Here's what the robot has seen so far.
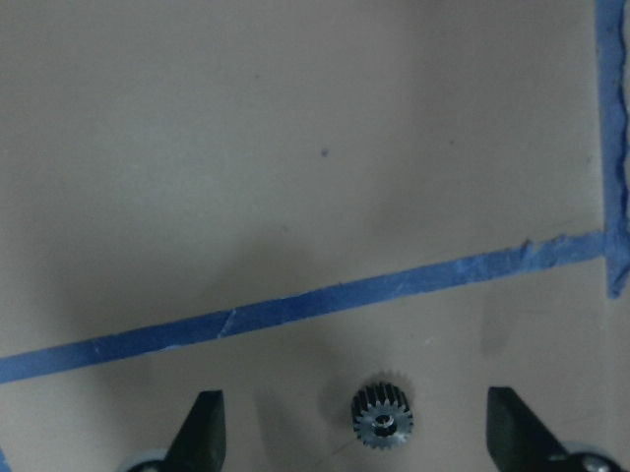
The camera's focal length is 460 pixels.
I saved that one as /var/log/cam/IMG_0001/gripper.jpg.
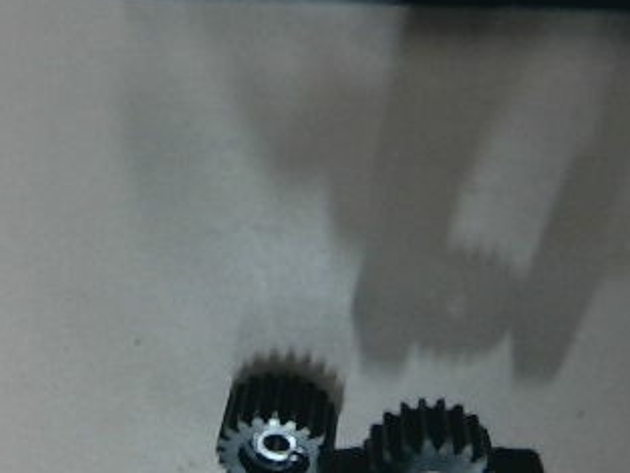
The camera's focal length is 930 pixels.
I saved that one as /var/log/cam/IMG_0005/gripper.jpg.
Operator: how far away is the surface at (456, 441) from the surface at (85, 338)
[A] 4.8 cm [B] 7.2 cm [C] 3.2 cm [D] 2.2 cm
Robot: B
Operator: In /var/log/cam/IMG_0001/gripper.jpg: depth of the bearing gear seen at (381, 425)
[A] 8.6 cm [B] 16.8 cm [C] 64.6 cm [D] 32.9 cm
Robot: B
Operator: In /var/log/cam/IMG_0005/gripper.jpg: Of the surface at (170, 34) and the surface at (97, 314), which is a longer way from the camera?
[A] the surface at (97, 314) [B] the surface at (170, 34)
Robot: A
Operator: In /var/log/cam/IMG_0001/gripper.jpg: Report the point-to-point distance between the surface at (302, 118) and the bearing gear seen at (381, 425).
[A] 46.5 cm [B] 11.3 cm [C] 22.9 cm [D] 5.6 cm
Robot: B
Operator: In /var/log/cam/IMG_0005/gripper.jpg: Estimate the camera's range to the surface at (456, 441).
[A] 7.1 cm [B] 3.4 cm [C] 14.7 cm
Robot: C
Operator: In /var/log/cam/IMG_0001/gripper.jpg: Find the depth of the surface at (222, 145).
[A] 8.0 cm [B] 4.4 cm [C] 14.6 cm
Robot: C
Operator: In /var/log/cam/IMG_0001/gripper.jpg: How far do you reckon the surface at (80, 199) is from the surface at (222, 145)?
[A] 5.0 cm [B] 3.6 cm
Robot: A
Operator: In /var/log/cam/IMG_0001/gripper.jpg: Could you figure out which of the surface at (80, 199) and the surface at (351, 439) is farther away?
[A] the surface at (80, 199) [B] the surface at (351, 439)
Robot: B
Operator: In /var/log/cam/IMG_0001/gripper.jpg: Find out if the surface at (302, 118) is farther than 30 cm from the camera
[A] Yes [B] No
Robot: B
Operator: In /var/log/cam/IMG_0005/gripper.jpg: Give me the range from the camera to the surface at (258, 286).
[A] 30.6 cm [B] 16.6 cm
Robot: B
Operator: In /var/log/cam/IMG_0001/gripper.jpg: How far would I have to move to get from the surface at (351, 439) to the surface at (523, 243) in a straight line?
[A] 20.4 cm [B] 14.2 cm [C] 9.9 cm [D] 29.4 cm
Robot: C
